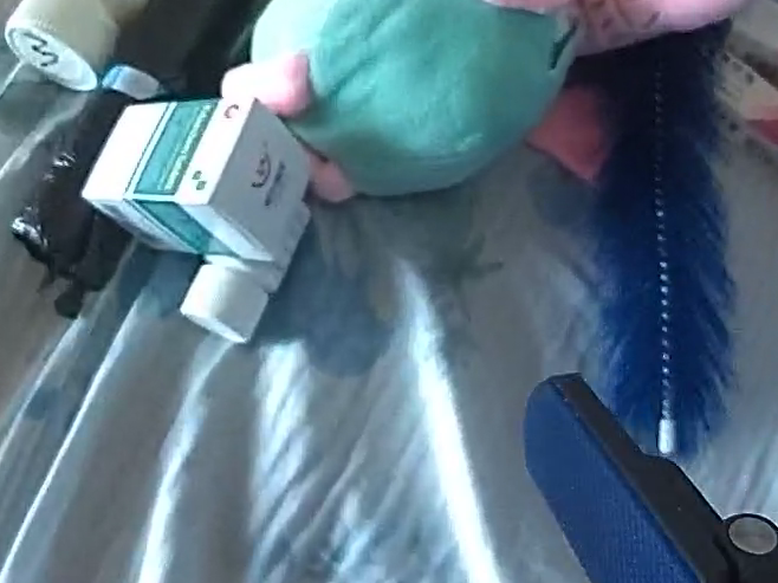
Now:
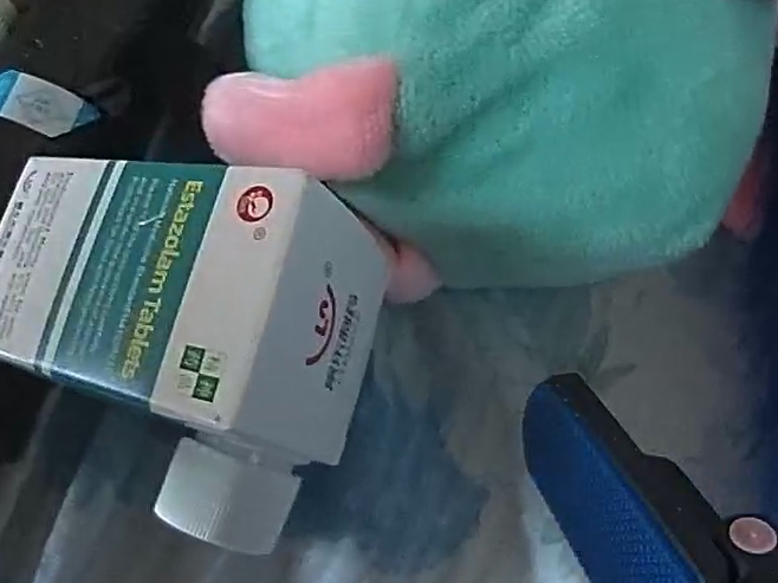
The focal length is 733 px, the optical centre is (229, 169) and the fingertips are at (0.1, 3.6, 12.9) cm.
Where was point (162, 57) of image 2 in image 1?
[207, 62]
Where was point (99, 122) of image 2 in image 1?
[168, 94]
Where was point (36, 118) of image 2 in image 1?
[132, 89]
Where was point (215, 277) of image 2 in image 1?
[210, 144]
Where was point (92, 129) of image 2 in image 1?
[163, 98]
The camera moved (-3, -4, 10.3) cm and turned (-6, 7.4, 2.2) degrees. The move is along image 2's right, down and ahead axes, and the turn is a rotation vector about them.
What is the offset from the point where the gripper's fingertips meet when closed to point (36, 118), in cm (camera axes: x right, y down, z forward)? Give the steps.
Same point in image 1: (132, 89)
Lens distortion: small
Corrected for the turn = (132, 89) rotated by (6, -7.4, -2.2) degrees = (26, 13)
Disparity in y = 13 − 118 = -105 px
Pixels from centre = 13 − 169 = -156 px
Depth = (focal length × move down − pixels from centre × move ahead) ÷ disparity = (733 × (-4) − (-156) × 10.3) ÷ (-105) = (-2932 − (-1606.8)) ÷ (-105) = -1325.2 ÷ (-105) = 12.6 cm
Right of the camera = (x − centre x) × depth ÷ focal length = (36 − 229) × 12.6 ÷ 733 = -3.3 cm
Down from the camera = (y − centre y) × depth ÷ focal length = (118 − 169) × 12.6 ÷ 733 = -0.9 cm
From the fingertips = (right, down, depth) − fingertips = (-3.3, -0.9, 12.6) − (0.1, 3.6, 12.9) = (-3.4, -4.5, -0.3) cm
Between the fingers? no
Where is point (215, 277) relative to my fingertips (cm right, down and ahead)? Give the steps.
Same point in image 1: (210, 144)
Lens distortion: small
Corrected for the turn = (210, 144) rotated by (6, -7.4, -2.2) degrees = (111, 68)
Disparity in y = 68 − 277 = -209 px
Pixels from centre = 68 − 169 = -101 px
Depth = (focal length × move down − pixels from centre × move ahead) ÷ disparity = (733 × (-4) − (-101) × 10.3) ÷ (-209) = (-2932 − (-1040.3)) ÷ (-209) = -1891.7 ÷ (-209) = 9.1 cm
Right of the camera = (x − centre x) × depth ÷ focal length = (215 − 229) × 9.1 ÷ 733 = -0.2 cm
Down from the camera = (y − centre y) × depth ÷ focal length = (277 − 169) × 9.1 ÷ 733 = 1.3 cm
From the fingertips = (right, down, depth) − fingertips = (-0.2, 1.3, 9.1) − (0.1, 3.6, 12.9) = (-0.3, -2.3, -3.8) cm
Between the fingers? no
